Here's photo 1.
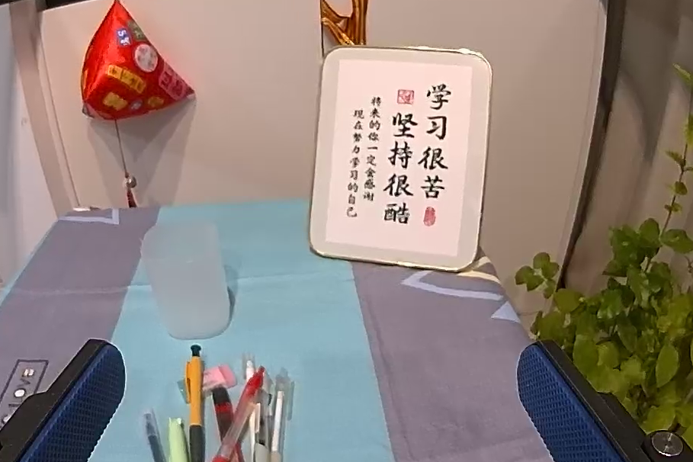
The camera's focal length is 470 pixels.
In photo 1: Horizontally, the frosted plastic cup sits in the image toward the left.
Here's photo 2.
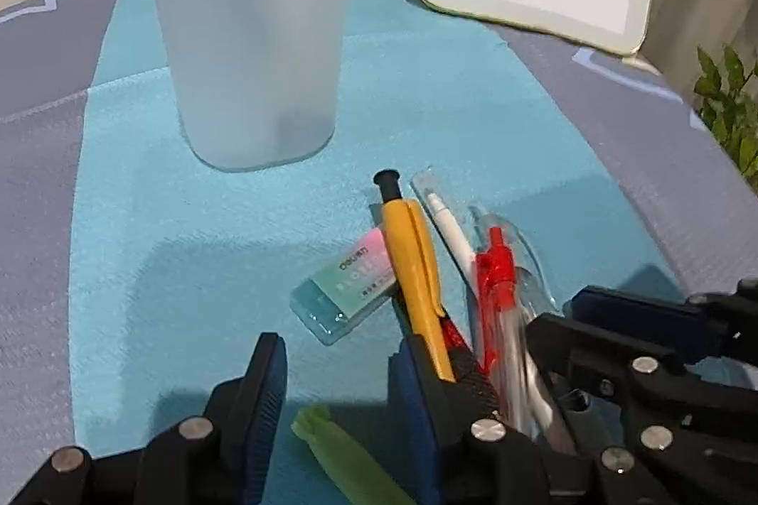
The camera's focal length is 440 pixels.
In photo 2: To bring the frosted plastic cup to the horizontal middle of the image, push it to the right.
